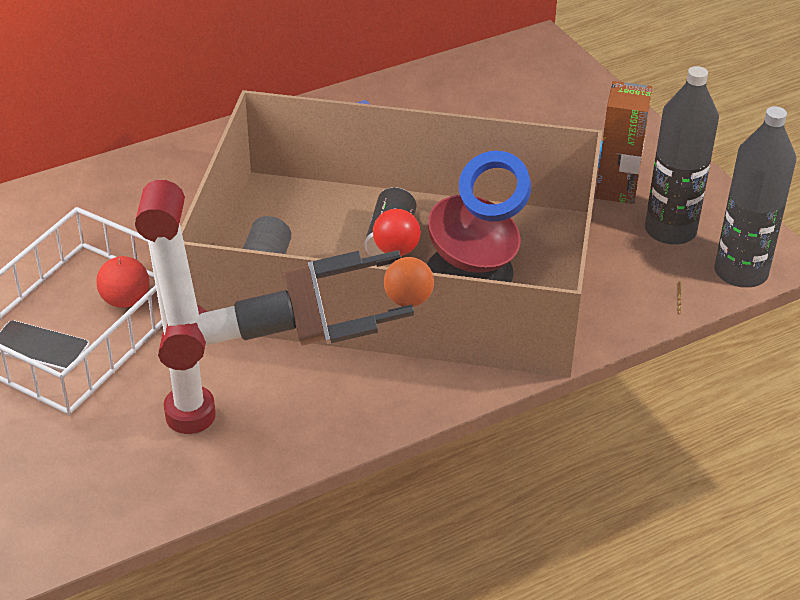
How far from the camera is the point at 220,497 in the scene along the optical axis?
203.9 centimetres

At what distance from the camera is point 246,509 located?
2.024 metres

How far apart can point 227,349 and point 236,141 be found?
38.8 cm

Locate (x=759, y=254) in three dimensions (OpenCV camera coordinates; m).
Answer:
(0.565, -0.072, 2.322)

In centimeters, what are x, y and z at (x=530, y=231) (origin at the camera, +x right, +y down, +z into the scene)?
(21.8, -11.4, 246.1)

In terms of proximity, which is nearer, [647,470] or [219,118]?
[219,118]

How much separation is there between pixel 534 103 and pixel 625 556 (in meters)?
0.861

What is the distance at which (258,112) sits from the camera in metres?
2.482

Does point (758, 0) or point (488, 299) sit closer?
point (488, 299)

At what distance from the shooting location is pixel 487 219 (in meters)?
2.368

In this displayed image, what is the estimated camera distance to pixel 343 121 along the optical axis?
96.97 inches

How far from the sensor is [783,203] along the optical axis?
2.268 meters

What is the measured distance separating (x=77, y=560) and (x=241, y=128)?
32.57 inches

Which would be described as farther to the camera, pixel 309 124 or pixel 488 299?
pixel 309 124

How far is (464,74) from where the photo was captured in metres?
2.806

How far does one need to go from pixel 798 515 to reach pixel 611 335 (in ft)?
2.588

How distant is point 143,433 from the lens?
2125 millimetres
